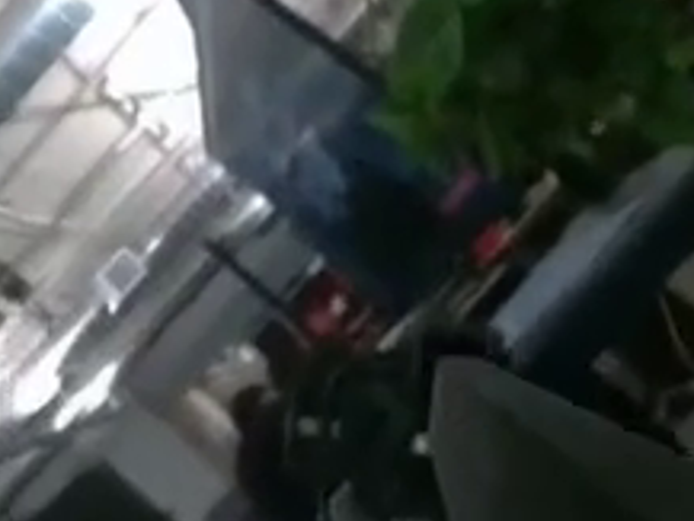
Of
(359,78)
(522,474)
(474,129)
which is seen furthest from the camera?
(359,78)

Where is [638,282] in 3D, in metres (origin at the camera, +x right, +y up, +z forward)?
(0.302, -0.023, 1.215)

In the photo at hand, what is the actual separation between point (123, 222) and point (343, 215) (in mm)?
3623

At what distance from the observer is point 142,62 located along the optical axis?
15.247 feet

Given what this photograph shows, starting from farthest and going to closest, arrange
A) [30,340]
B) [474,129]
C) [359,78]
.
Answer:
[30,340] > [359,78] > [474,129]

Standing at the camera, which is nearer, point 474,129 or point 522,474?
point 522,474

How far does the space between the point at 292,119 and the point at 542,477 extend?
1.306 m

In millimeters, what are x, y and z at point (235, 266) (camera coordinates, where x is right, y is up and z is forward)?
(-562, -31, 5125)

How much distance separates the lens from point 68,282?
4.868 m

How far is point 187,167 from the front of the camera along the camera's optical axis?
16.561ft

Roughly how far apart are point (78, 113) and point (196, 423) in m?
1.643

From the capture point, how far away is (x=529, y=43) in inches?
23.82

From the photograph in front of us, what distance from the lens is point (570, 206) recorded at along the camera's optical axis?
1.756 m

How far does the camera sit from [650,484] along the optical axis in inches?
3.23

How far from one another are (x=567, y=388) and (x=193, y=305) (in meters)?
4.021

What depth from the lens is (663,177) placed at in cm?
128.9

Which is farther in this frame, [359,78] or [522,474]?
[359,78]

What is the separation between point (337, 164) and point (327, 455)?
82.4cm

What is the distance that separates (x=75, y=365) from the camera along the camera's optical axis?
4.889 metres

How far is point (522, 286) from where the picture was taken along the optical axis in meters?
1.599

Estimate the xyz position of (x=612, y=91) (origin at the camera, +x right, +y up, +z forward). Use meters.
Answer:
(0.144, 0.096, 0.627)

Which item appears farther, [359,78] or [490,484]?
[359,78]
